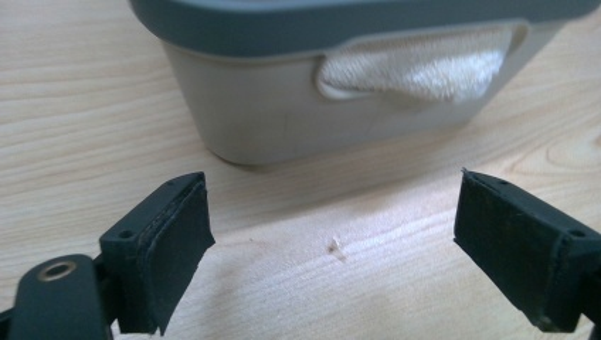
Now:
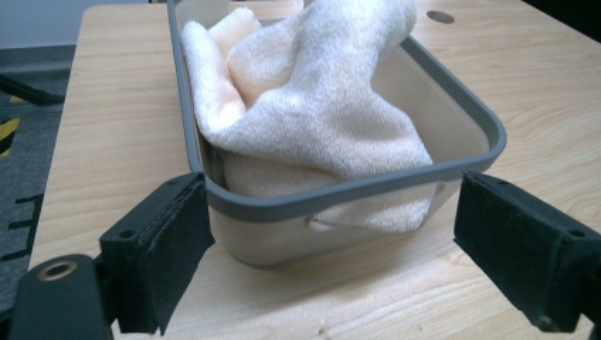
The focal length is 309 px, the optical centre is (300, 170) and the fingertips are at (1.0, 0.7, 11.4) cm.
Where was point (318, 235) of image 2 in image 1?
[330, 113]
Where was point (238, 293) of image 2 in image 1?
[219, 201]
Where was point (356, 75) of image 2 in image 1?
out of view
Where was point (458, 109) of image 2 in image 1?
out of view
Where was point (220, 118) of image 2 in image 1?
out of view
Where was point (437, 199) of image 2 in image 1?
[511, 58]
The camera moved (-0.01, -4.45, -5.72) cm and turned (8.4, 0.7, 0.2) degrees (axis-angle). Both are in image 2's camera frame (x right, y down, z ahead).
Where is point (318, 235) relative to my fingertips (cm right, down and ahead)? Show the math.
Match in image 1: (330, 113)
Lens distortion: small
Corrected for the turn = (330, 113) rotated by (-8.4, -0.7, -0.2) degrees = (326, 159)
Parallax in y = 159 − 235 = -76 px
Pixels from centre = 159 − 170 = -11 px
Depth = (focal length × move down − pixels from centre × move ahead) ÷ parallax = (309 × (-4.45) − (-11) × (-5.72)) ÷ (-76) = (-1375.05 − 62.92) ÷ (-76) = -1437.97 ÷ (-76) = 18.9 cm
Right of the camera = (x − centre x) × depth ÷ focal length = (318 − 300) × 18.9 ÷ 309 = 1.1 cm
Down from the camera = (y − centre y) × depth ÷ focal length = (235 − 170) × 18.9 ÷ 309 = 4.0 cm
Offset = (right, down, depth) − fingertips = (1.1, 4.0, 18.9) − (1.0, 0.7, 11.4) = (0.1, 3.3, 7.5) cm
Between the fingers? no
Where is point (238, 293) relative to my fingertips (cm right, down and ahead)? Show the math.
Match in image 1: (219, 201)
Lens distortion: small
Corrected for the turn = (219, 201) rotated by (-8.4, -0.7, -0.2) degrees = (213, 248)
Parallax in y = 248 − 293 = -45 px
Pixels from centre = 248 − 170 = 78 px
Depth = (focal length × move down − pixels from centre × move ahead) ÷ parallax = (309 × (-4.45) − 78 × (-5.72)) ÷ (-45) = (-1375.05 − (-446.16)) ÷ (-45) = -928.89 ÷ (-45) = 20.6 cm
Right of the camera = (x − centre x) × depth ÷ focal length = (238 − 300) × 20.6 ÷ 309 = -4.1 cm
Down from the camera = (y − centre y) × depth ÷ focal length = (293 − 170) × 20.6 ÷ 309 = 8.2 cm
Offset = (right, down, depth) − fingertips = (-4.1, 8.2, 20.6) − (1.0, 0.7, 11.4) = (-5.1, 7.5, 9.2) cm
Between the fingers? no
